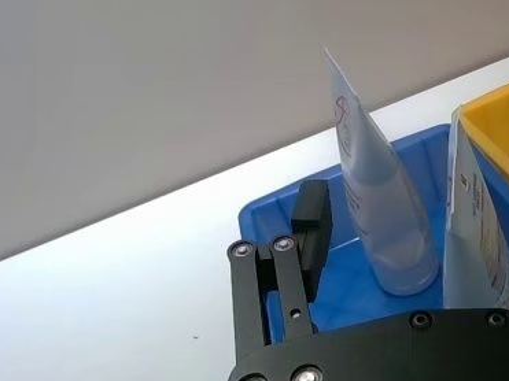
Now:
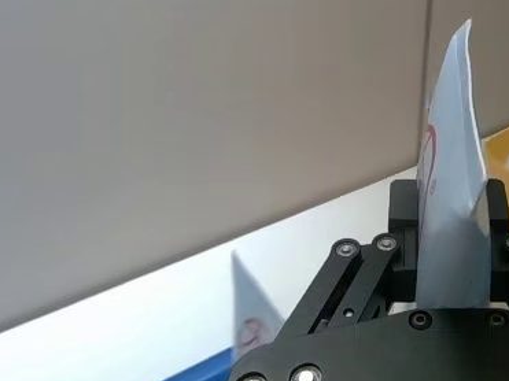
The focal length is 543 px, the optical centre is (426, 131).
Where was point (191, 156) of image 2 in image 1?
[340, 23]
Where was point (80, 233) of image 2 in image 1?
[266, 90]
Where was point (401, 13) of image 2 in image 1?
out of view
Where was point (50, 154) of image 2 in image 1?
[231, 21]
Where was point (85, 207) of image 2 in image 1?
[265, 67]
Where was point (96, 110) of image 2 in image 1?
out of view
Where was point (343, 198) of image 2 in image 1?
[493, 65]
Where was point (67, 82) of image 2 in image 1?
out of view
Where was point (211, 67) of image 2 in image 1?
out of view
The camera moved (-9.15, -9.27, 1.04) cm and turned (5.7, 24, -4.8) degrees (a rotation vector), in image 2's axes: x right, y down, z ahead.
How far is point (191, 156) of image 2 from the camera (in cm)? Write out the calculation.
In image 1: (340, 23)
Lens distortion: small
Corrected for the turn = (340, 23) rotated by (-5.7, -24, 4.8) degrees = (87, 47)
Shift in y = 47 - 156 = -109 px
Pixels from centre = 47 - 131 = -84 px
Depth = (focal length * move down - pixels from centre * move ahead) / shift = (543 * (-9.27) - (-84) * 1.04) / (-109) = (-5033.61 - (-87.36)) / (-109) = -4946.25 / (-109) = 45.4 cm
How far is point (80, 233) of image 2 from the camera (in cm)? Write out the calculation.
In image 1: (266, 90)
Lens distortion: small
Corrected for the turn = (266, 90) rotated by (-5.7, -24, 4.8) degrees = (-32, 113)
Shift in y = 113 - 233 = -120 px
Pixels from centre = 113 - 131 = -18 px
Depth = (focal length * move down - pixels from centre * move ahead) / shift = (543 * (-9.27) - (-18) * 1.04) / (-120) = (-5033.61 - (-18.72)) / (-120) = -5014.89 / (-120) = 41.8 cm
